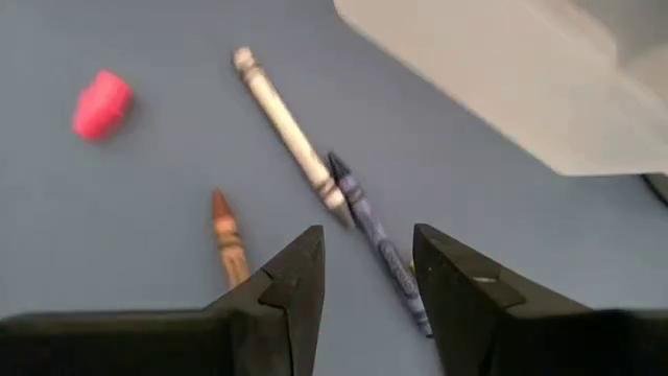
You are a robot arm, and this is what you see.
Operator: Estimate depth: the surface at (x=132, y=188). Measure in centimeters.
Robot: 13.3 centimetres
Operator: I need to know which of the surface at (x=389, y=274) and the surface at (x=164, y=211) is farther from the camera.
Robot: The surface at (x=389, y=274)
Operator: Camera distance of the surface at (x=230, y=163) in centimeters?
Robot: 14.5 centimetres
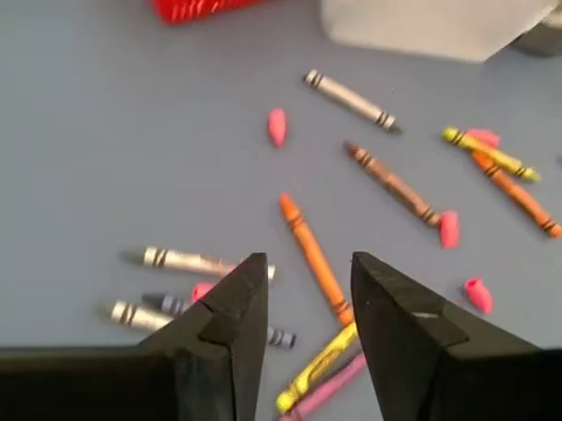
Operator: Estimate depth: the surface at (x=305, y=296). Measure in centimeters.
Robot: 23.9 centimetres
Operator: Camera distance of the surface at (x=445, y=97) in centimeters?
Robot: 33.6 centimetres
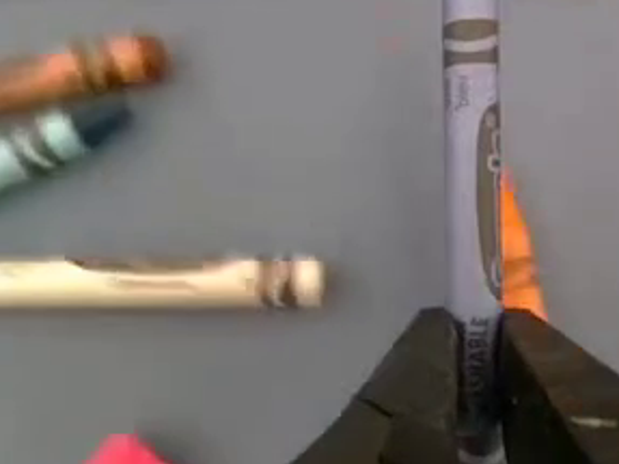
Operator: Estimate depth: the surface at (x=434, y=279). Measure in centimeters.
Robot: 13.1 centimetres
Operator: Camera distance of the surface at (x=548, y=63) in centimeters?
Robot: 13.3 centimetres
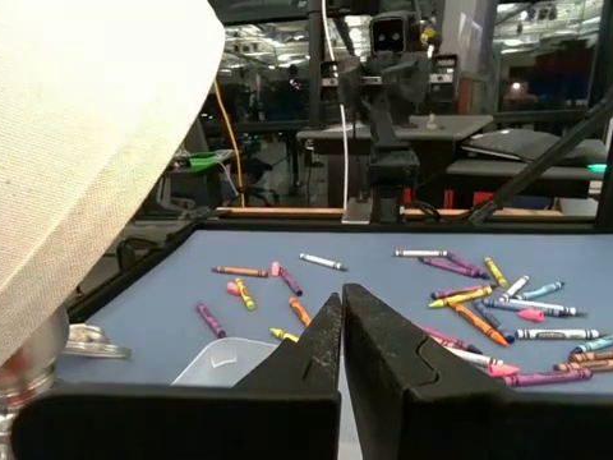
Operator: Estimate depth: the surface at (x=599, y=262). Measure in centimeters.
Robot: 59.5 centimetres
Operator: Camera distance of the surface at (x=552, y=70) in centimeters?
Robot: 333.4 centimetres
